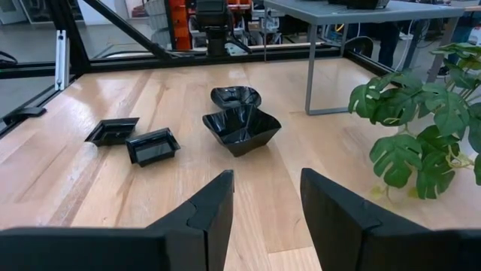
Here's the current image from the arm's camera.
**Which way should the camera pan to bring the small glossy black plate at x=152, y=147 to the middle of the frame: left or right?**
Left.

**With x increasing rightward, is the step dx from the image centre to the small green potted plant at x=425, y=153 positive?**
Yes.

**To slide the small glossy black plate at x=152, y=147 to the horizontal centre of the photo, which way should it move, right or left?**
Right.

